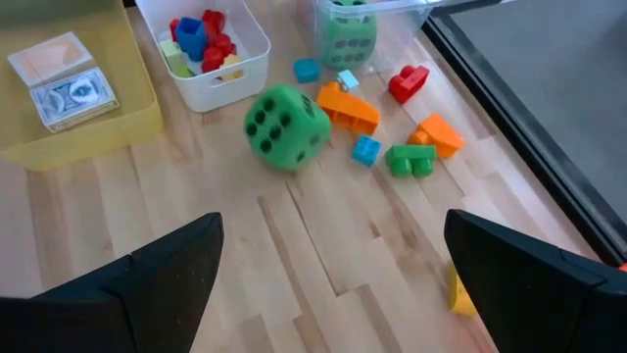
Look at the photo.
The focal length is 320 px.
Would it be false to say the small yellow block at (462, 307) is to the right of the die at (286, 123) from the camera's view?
No
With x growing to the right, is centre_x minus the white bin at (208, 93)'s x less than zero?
No
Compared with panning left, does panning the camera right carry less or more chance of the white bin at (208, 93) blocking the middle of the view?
Less
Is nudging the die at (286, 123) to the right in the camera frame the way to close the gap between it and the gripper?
Yes
